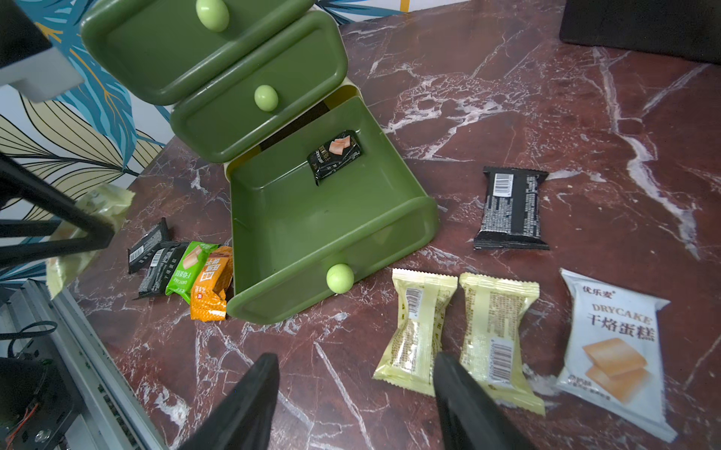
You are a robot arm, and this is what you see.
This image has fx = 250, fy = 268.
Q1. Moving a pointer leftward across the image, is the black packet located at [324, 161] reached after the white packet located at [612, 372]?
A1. Yes

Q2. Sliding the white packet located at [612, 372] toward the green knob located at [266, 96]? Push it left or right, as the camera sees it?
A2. Left

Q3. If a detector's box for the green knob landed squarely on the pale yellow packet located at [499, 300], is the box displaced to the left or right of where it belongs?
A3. Right

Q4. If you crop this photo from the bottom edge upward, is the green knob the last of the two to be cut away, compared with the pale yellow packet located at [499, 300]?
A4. Yes

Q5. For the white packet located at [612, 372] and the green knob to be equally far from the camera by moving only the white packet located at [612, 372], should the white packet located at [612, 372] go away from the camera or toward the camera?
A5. Away from the camera

